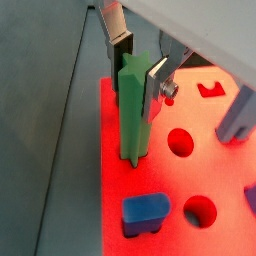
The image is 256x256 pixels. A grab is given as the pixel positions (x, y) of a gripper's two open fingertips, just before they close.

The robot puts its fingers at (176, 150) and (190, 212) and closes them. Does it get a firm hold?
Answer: No

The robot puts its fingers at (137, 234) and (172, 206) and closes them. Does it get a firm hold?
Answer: No

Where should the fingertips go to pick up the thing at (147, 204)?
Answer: [[140, 192], [145, 250]]

